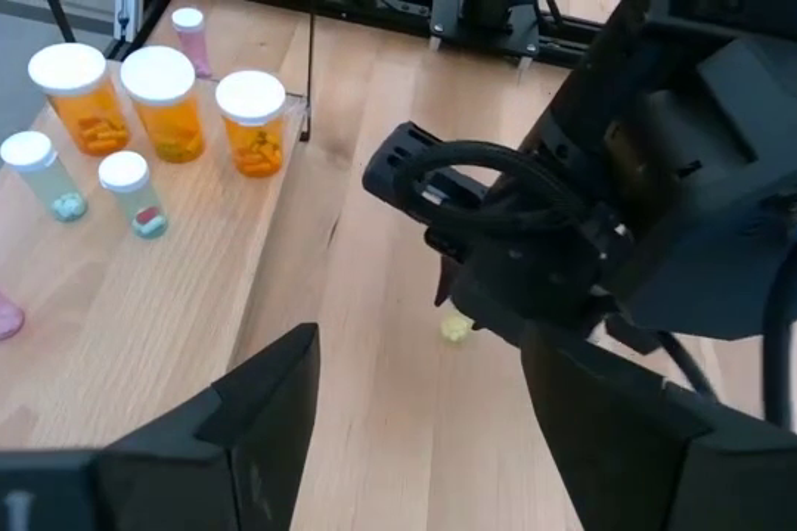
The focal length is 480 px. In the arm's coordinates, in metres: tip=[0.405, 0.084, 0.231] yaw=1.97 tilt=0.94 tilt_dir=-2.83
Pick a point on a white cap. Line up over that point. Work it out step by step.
White cap: pixel (248, 93)
Going straight down, the gripper lands at: (361, 488)
Error right in the image ~ -0.091 m
Error up in the image ~ 0.225 m
Image right, in the arm's axes = (cos(yaw), sin(yaw)) = (cos(1.97), sin(1.97)) = (-0.389, 0.921)
Image up, in the arm's axes = (-sin(yaw), cos(yaw)) = (-0.921, -0.389)
Move = error right * image right + error up * image up = -0.091 * (-0.389, 0.921) + 0.225 * (-0.921, -0.389) = (-0.172, -0.171) m
New position = tip + move = (0.405, 0.084) + (-0.172, -0.171) = (0.233, -0.087) m
Distance to move = sqrt((-0.172)**2 + (-0.171)**2) = 0.243 m
Lined up to begin with (within 0.02 m)? 0.243 >= 0.02, so no
